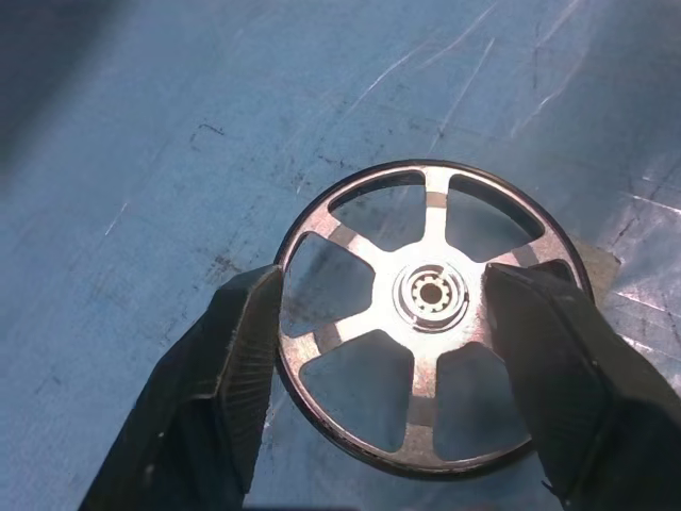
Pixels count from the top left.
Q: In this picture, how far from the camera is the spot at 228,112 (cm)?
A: 18.6 cm
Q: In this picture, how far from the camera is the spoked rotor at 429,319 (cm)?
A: 10.3 cm
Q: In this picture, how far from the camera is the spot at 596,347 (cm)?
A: 6.5 cm
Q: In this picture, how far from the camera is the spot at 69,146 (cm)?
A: 22.2 cm
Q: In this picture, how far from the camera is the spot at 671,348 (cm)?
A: 10.5 cm
